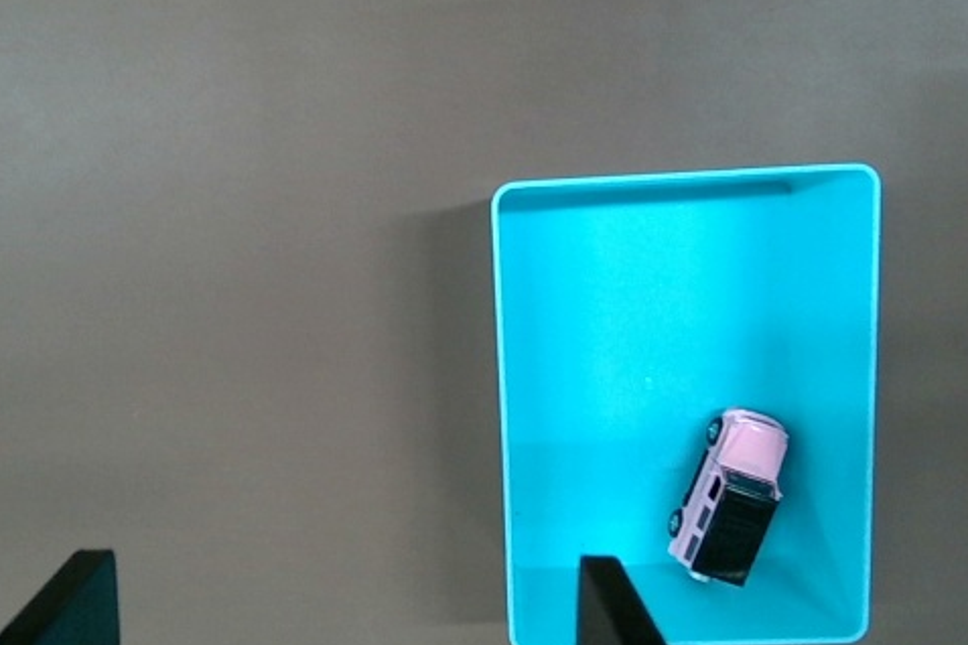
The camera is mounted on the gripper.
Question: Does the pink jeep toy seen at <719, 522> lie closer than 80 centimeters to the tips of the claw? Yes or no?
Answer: Yes

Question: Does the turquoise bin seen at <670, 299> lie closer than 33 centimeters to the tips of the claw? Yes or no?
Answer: No

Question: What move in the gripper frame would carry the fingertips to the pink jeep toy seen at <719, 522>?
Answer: 22.2 centimeters to the right / 13.8 centimeters down / 34.2 centimeters forward

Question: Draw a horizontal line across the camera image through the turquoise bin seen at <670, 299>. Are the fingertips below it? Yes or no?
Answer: Yes

